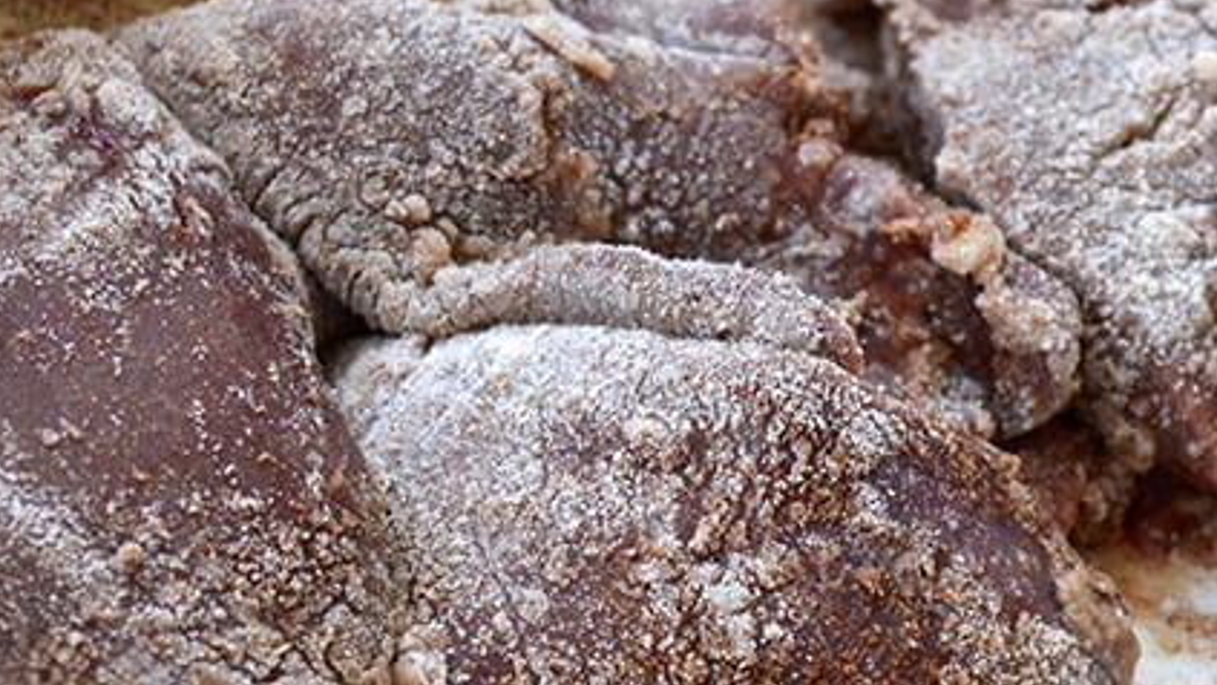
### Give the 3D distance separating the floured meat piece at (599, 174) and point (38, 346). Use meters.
~0.048 m

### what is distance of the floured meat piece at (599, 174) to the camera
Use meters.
~0.320 m

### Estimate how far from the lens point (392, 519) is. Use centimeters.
~29.9 cm

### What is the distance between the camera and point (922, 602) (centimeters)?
~29.2 cm

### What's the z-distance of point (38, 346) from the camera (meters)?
~0.295 m

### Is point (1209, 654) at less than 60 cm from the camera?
yep

